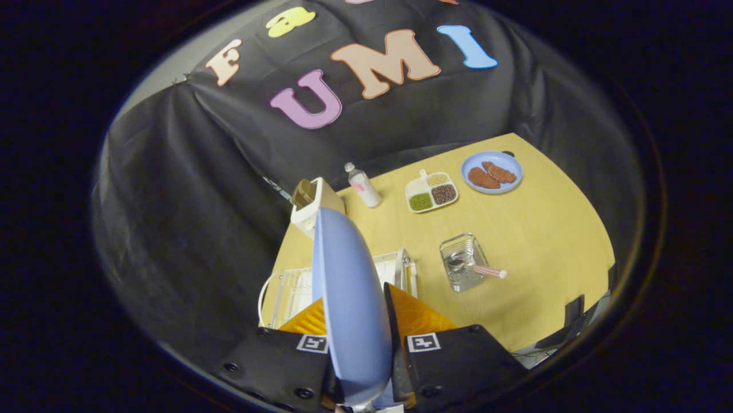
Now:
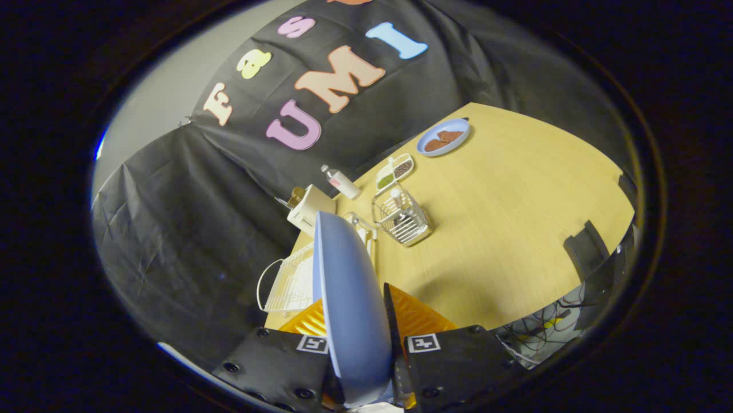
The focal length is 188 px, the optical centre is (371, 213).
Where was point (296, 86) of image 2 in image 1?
[333, 56]
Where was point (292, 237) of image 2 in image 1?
[280, 227]
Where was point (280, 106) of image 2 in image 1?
[301, 74]
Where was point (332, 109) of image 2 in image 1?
[366, 93]
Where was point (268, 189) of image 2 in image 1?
[258, 167]
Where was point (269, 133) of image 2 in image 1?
[274, 102]
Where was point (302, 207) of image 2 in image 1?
[313, 212]
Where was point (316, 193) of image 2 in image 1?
[326, 191]
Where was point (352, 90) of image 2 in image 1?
[397, 79]
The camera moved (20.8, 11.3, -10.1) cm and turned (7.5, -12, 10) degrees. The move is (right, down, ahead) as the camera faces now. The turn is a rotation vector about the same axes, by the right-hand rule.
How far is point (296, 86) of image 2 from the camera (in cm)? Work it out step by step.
In image 1: (333, 56)
Lens distortion: too large to triangulate
Estimated depth ~ 65.9 cm
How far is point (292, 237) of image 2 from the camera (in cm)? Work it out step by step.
In image 1: (280, 227)
Lens distortion: too large to triangulate
Estimated depth ~ 102.4 cm
